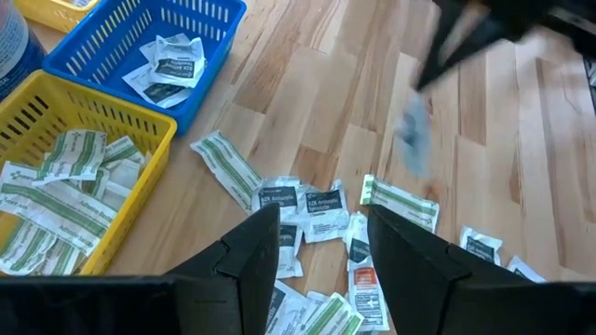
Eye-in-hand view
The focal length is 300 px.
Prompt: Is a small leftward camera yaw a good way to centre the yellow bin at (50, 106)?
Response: yes

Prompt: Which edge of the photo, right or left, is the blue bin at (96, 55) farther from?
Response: right

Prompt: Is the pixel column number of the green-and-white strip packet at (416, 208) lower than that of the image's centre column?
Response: no

